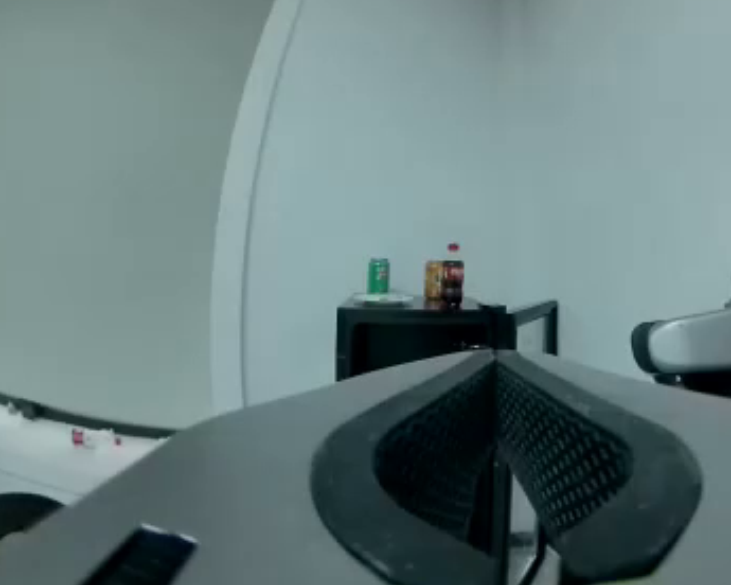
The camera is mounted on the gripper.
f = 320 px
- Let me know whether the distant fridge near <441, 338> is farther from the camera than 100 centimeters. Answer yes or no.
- no
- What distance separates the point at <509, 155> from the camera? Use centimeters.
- around 112.5 centimeters
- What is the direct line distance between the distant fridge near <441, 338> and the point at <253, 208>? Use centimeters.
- around 71.1 centimeters
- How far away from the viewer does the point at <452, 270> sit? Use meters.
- around 0.815 meters
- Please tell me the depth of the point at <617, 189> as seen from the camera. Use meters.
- around 0.683 meters
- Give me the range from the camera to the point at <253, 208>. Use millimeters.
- around 1059 millimeters
